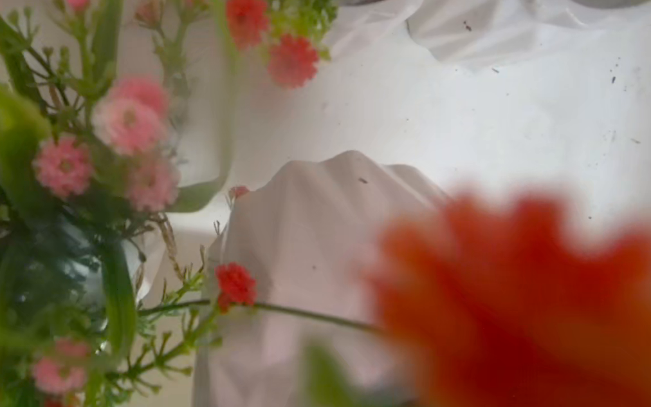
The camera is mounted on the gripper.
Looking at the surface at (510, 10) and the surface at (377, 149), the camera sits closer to the surface at (510, 10).
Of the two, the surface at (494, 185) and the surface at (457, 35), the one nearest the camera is the surface at (457, 35).
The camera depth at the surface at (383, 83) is 237 mm.
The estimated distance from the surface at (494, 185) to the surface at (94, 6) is 232 mm.
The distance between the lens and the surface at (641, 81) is 278 mm.
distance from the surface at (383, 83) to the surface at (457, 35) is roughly 40 mm
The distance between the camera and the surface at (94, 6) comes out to 68 mm.
